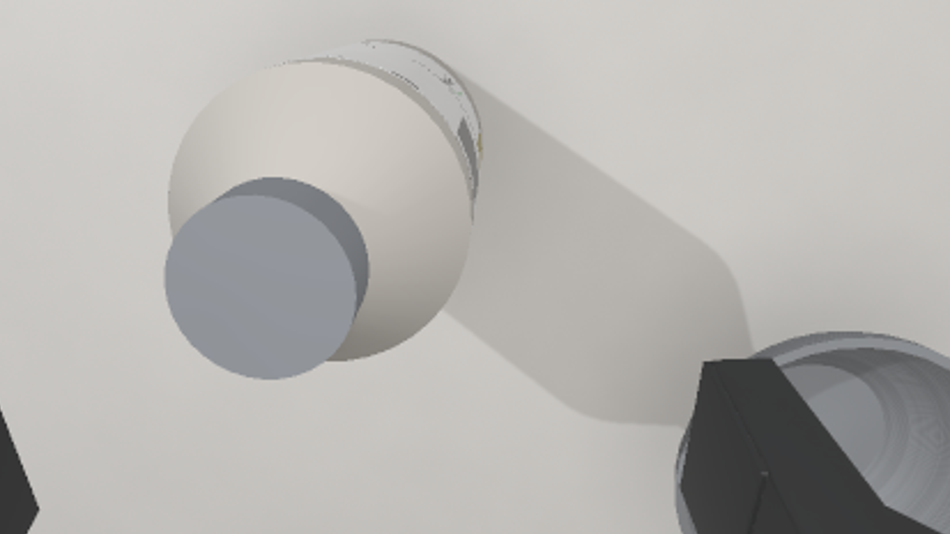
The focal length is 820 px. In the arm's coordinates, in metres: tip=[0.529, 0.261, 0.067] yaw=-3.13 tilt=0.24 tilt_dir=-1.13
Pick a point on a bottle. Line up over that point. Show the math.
Bottle: pixel (297, 240)
Where the gripper would land: (399, 304)
Error right in the picture ≈ -0.011 m
Error up in the picture ≈ 0.021 m
Picture right, in the arm's axes = (cos(yaw), sin(yaw)) = (cos(-3.13), sin(-3.13)) = (-1.000, -0.012)
Picture up, in the arm's axes = (-sin(yaw), cos(yaw)) = (0.012, -1.000)
Move = error right × picture right + error up × picture up = -0.011 × (-1.000, -0.012) + 0.021 × (0.012, -1.000) = (0.011, -0.021) m
Target = tip + move = (0.529, 0.261) + (0.011, -0.021) = (0.540, 0.240) m
Distance to move = √(0.011² + (-0.021)²) = 0.024 m
Lined up before moving (within 0.02 m)? 0.024 ≥ 0.02, so no
